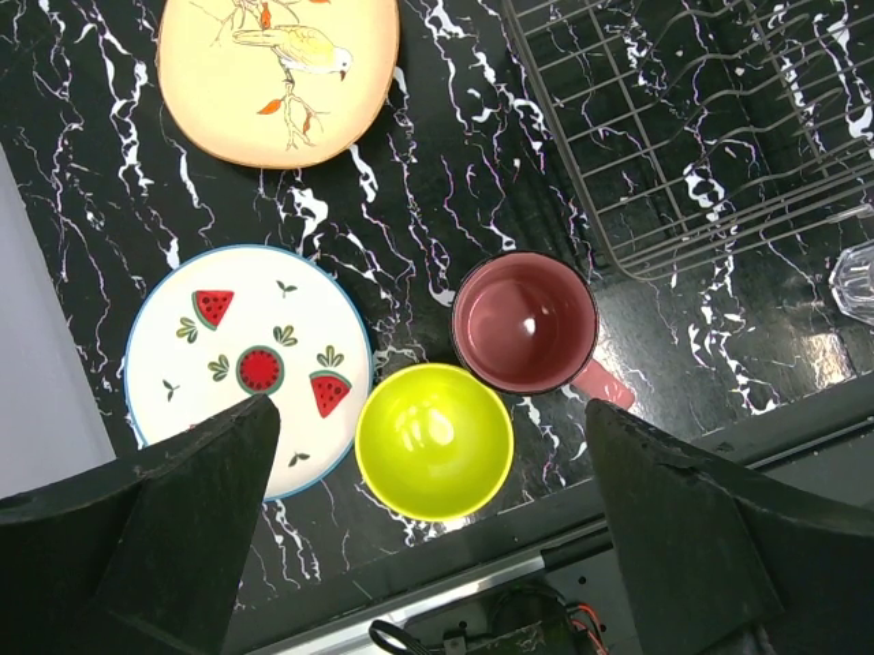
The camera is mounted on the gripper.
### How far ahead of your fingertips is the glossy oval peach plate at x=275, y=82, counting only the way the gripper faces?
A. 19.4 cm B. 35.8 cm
B. 35.8 cm

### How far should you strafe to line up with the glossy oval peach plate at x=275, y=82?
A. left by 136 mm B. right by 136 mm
A. left by 136 mm

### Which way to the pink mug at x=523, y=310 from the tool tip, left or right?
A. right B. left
A. right

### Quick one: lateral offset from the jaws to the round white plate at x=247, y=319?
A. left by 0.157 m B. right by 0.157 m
A. left by 0.157 m

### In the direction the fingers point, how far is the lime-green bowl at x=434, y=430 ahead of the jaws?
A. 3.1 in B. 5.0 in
B. 5.0 in

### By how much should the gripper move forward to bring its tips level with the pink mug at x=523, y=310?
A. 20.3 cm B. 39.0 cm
A. 20.3 cm

